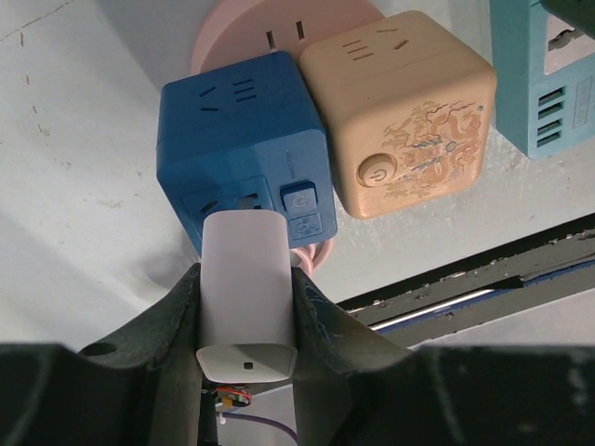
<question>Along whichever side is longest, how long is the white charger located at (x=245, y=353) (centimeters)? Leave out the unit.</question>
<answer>5.4</answer>
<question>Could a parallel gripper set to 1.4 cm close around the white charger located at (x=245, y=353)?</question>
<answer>No</answer>
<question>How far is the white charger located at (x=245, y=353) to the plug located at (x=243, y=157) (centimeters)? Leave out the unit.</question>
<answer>6.2</answer>
